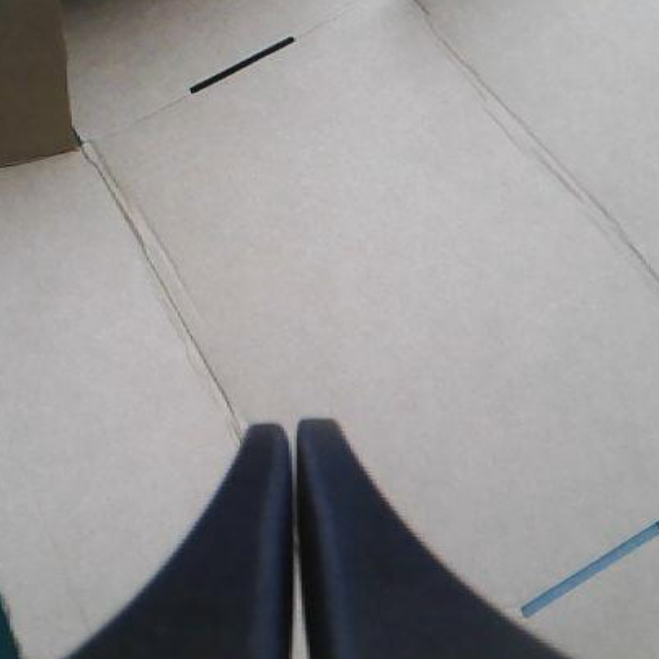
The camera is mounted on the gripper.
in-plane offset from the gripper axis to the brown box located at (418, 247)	Right by 5.7cm, down by 3.9cm
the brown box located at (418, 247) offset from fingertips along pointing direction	21.8cm
